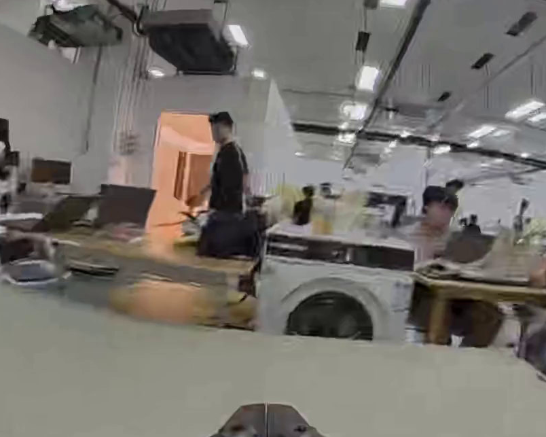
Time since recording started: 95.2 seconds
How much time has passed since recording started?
95.2 seconds
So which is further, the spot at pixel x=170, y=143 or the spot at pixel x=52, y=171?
The spot at pixel x=170, y=143.
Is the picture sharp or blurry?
It is rather blurry, with smeared details across much of the room.
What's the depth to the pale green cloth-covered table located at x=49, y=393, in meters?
0.57 metres.
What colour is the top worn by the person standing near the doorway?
Black
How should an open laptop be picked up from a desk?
Close its lid gently first, then lift it by the base rather than the screen.
